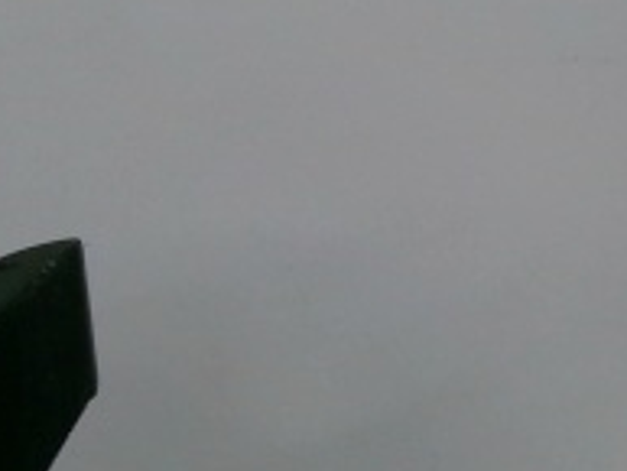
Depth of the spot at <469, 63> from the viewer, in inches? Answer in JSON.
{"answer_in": 12.0}
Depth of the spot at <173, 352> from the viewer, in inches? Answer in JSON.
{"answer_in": 7.3}
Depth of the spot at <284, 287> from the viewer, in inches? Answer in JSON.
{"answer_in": 8.0}
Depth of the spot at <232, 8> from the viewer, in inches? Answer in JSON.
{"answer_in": 12.5}
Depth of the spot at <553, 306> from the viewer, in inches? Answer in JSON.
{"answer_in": 8.2}
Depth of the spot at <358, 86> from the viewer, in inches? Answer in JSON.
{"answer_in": 11.2}
